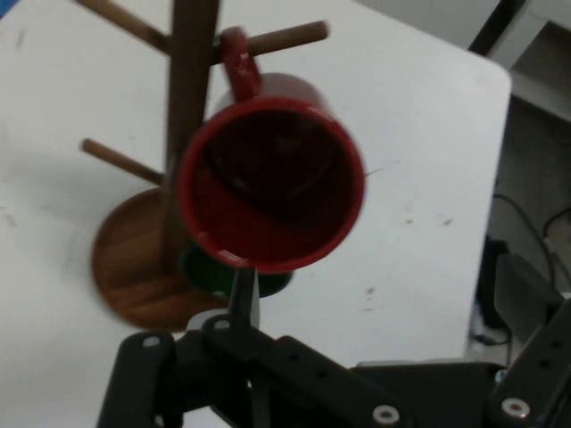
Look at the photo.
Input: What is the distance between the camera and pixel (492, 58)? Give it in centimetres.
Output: 121.0
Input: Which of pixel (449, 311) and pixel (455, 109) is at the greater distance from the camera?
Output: pixel (455, 109)
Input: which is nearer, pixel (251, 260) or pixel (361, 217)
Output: pixel (251, 260)
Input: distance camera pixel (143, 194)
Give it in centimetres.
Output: 51.1
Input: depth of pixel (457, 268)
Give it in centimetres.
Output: 57.5
